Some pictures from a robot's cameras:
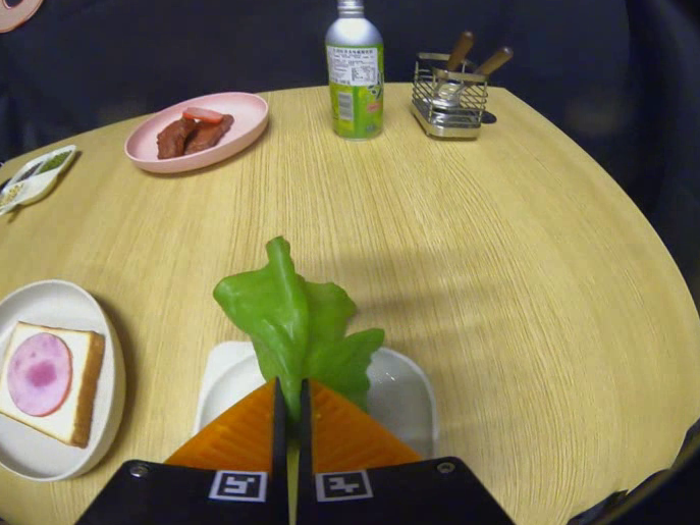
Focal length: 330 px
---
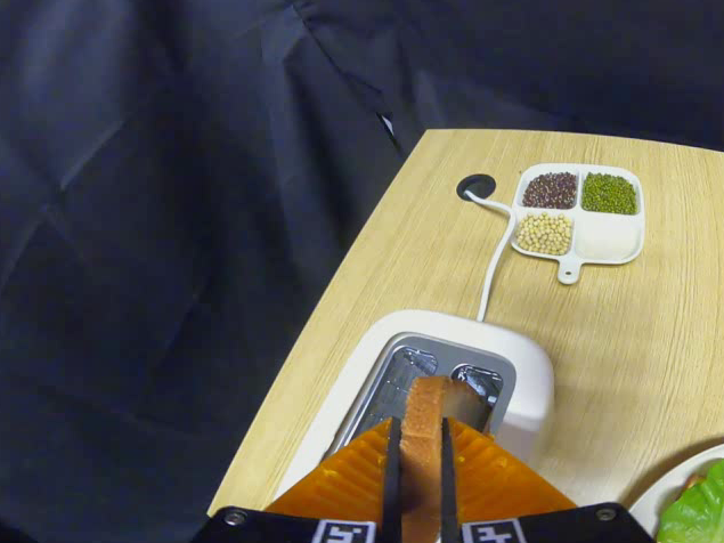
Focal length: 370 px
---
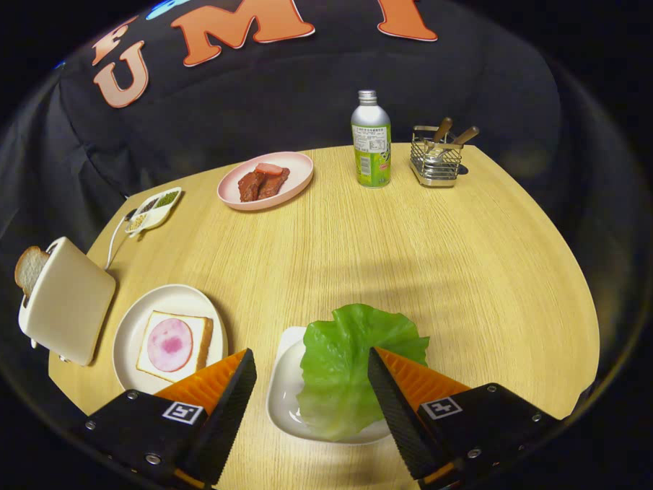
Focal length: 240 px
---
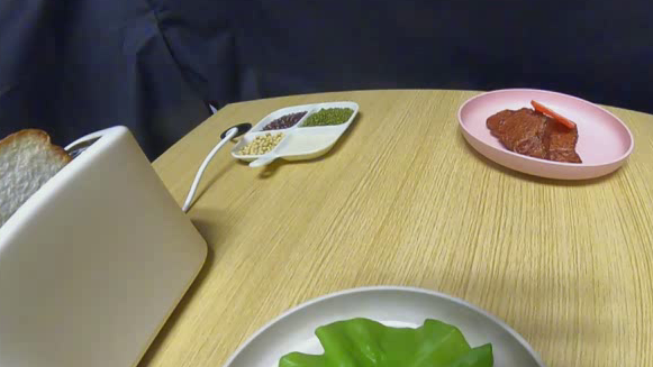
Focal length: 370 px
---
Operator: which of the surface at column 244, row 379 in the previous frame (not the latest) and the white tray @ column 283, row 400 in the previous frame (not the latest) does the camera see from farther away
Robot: the white tray @ column 283, row 400 in the previous frame (not the latest)
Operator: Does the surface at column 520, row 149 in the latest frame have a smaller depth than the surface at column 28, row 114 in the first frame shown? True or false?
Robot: true
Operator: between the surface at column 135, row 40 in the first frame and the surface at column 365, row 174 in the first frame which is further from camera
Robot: the surface at column 135, row 40 in the first frame
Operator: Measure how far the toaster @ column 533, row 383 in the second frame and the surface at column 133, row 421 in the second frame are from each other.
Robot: 79.5 cm
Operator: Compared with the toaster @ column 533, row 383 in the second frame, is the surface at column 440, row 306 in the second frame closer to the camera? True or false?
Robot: false
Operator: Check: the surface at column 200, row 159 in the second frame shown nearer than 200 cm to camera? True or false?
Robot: true
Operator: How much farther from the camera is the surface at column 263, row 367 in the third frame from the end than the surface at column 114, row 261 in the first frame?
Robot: 61.4 cm
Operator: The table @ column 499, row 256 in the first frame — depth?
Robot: 27.0 cm
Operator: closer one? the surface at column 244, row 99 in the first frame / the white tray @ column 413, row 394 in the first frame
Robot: the white tray @ column 413, row 394 in the first frame
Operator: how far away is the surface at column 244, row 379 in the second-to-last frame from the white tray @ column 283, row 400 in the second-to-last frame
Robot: 13.0 cm
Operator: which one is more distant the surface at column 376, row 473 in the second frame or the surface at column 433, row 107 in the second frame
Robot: the surface at column 433, row 107 in the second frame
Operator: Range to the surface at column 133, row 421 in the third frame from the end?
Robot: 62.3 cm
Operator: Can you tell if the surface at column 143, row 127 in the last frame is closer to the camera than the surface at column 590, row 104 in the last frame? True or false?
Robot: false
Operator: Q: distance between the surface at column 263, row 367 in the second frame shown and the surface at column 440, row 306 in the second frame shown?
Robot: 61.1 cm
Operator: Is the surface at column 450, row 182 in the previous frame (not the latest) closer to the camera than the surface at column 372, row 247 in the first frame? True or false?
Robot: false
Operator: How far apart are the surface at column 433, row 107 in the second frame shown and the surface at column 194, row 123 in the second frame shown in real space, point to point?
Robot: 55.5 cm
